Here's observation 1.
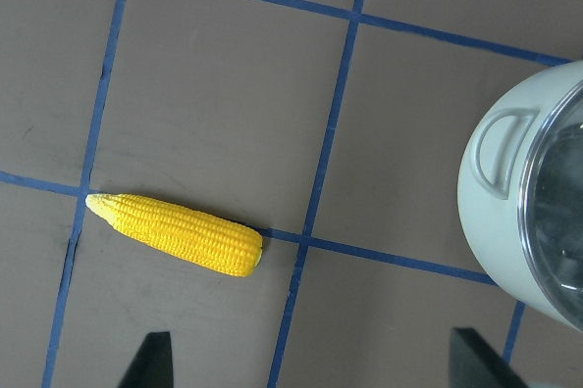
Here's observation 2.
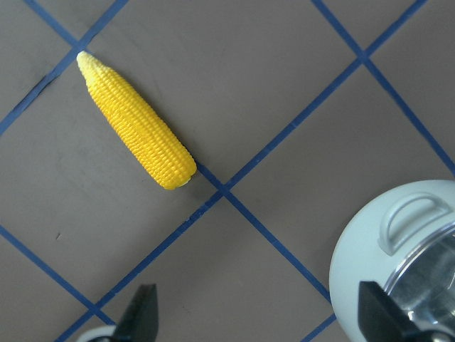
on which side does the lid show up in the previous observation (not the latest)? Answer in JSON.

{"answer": "right"}

